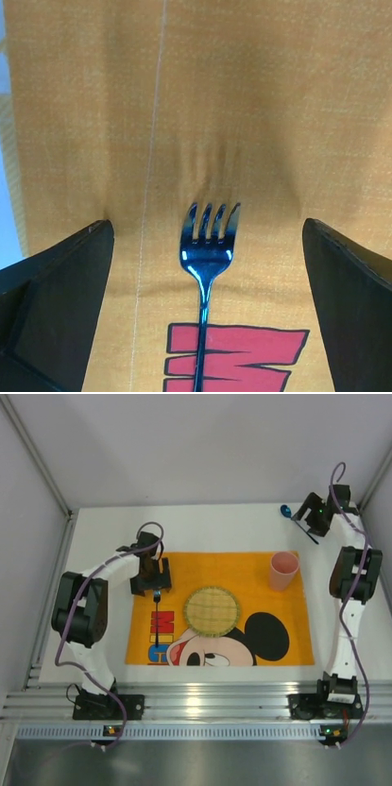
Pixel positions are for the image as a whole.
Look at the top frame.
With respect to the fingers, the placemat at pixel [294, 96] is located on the right.
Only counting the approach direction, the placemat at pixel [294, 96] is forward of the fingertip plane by 1 inch.
